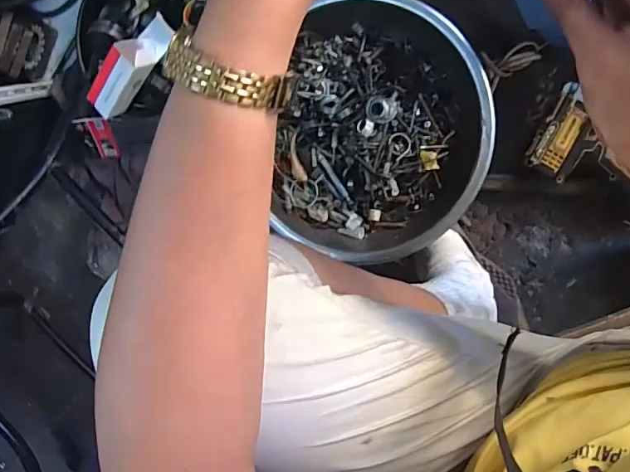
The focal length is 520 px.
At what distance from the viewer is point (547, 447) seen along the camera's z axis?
287 mm

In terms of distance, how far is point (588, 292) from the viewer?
2.091 ft

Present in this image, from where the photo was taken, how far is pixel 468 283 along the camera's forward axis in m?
0.54

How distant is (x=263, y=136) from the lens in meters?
0.20

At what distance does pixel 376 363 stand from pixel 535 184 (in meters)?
0.39

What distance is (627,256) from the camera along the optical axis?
0.60m

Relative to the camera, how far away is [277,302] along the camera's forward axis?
289mm

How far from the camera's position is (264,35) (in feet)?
0.57

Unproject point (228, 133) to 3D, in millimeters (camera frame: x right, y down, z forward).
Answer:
(-33, -37, 185)

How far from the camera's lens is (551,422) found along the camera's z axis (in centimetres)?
29.8

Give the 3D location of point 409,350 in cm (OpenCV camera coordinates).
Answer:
(6.1, 7.7, 33.4)

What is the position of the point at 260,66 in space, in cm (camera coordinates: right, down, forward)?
(-2.2, -6.2, 18.3)

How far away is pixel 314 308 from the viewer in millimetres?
297
